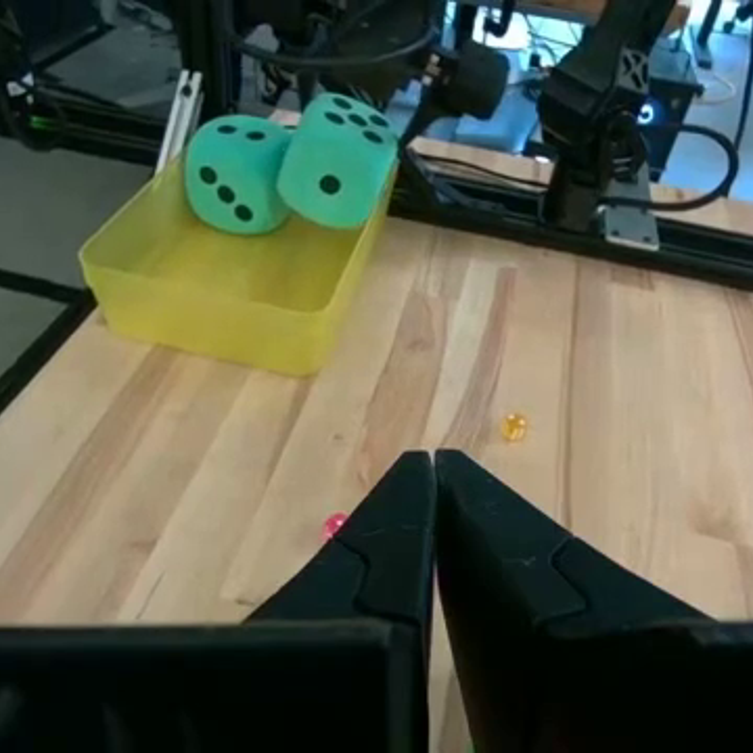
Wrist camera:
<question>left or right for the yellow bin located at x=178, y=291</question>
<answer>left</answer>
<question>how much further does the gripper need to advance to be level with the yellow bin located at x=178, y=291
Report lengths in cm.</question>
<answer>about 36.1 centimetres</answer>
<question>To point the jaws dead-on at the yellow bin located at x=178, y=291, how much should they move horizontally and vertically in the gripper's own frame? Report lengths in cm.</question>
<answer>15.0 centimetres left; 5.5 centimetres down</answer>
